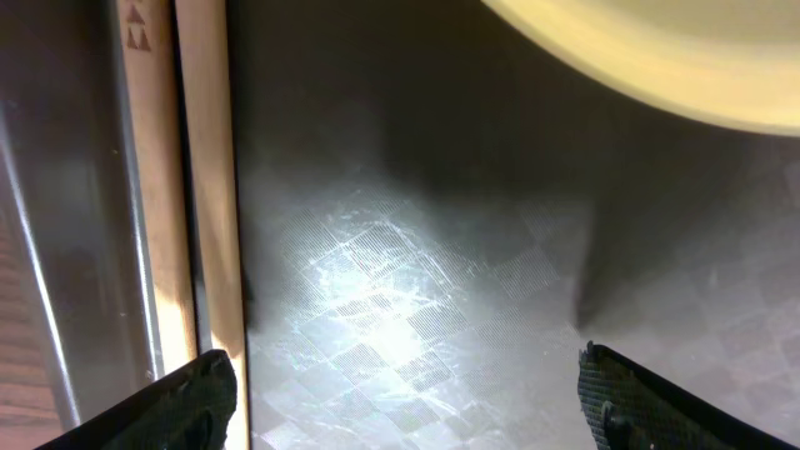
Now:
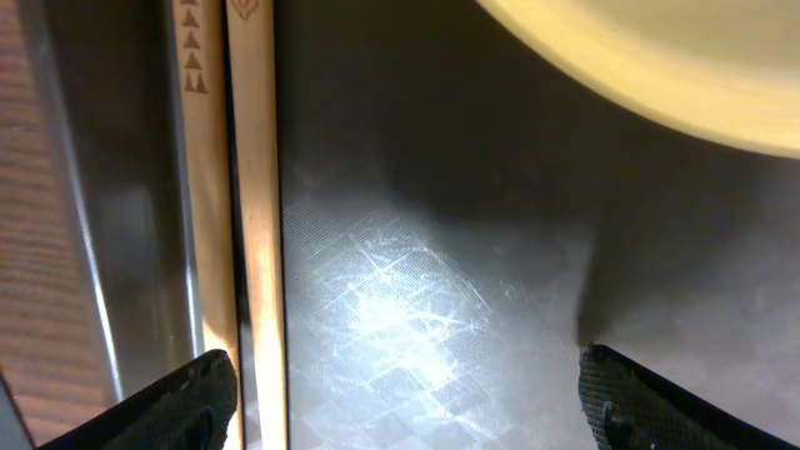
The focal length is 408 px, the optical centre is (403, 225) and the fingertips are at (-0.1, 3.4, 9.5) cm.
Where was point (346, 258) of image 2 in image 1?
[306, 231]
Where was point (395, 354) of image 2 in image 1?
[358, 331]
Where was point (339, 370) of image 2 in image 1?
[301, 348]
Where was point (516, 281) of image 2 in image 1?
[480, 257]
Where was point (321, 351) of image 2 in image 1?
[282, 329]
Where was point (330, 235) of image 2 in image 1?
[288, 208]
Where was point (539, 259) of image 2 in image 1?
[503, 234]
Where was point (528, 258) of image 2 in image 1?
[494, 233]
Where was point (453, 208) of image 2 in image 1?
[419, 181]
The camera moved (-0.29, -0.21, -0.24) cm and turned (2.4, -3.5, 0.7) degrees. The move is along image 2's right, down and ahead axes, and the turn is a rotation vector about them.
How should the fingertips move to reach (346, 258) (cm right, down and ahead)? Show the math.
Same point in image 1: (306, 231)
Lens distortion: small, but the parallax is too slight for a reliable depth
Estimated depth ≈ 9.6 cm
Right of the camera = (x - centre x) * depth / focal length = (346 - 403) * 9.6 / 408 = -1.3 cm
Down from the camera = (y - centre y) * depth / focal length = (258 - 225) * 9.6 / 408 = 0.8 cm
Offset = (right, down, depth) - fingertips = (-1.3, 0.8, 9.6) - (-0.1, 3.4, 9.5) = (-1.2, -2.6, 0.1) cm
Would the fingertips close on that exact spot? no
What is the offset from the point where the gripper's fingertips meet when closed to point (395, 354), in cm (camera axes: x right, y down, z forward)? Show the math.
Same point in image 1: (358, 331)
Lens distortion: small
With the camera's turn undone = (358, 331) rotated by (-2.4, 3.5, -0.7) degrees = (384, 349)
Parallax in x = 384 - 395 = -11 px
Pixels from centre = 384 - 403 = -19 px
Depth = (focal length * move right - pixels from centre * move ahead) / parallax = (408 * (-0.29) - (-19) * (-0.24)) / (-11) = (-118.32 - 4.56) / (-11) = -122.88 / (-11) = 11.2 cm
Right of the camera = (x - centre x) * depth / focal length = (395 - 403) * 11.2 / 408 = -0.2 cm
Down from the camera = (y - centre y) * depth / focal length = (354 - 225) * 11.2 / 408 = 3.5 cm
Offset = (right, down, depth) - fingertips = (-0.2, 3.5, 11.2) - (-0.1, 3.4, 9.5) = (-0.1, 0.1, 1.7) cm
Would the fingertips close on that exact spot? maybe
